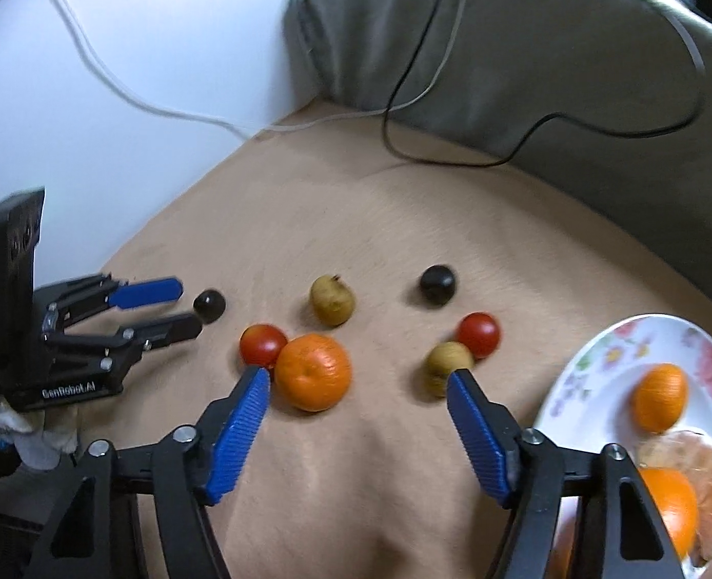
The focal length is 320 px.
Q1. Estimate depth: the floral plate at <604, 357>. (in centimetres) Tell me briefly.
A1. Seen from the camera, the floral plate at <604, 357> lies at a depth of 12.1 cm.

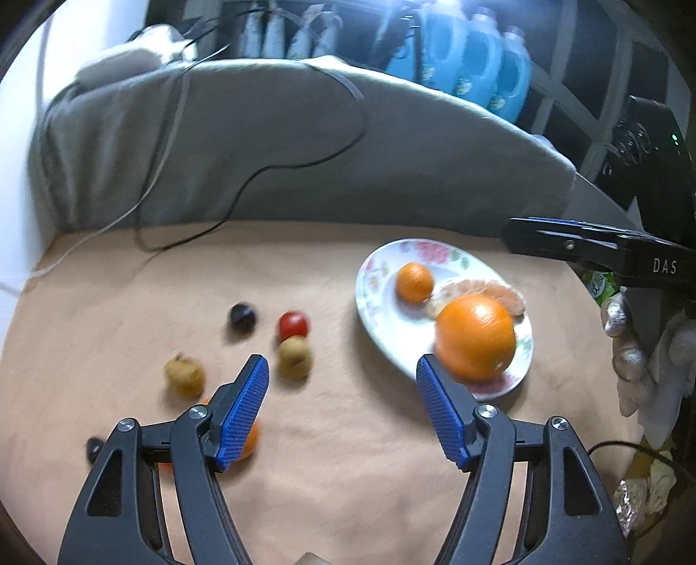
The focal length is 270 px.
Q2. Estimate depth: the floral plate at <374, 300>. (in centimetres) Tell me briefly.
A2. Seen from the camera, the floral plate at <374, 300> lies at a depth of 21.8 cm.

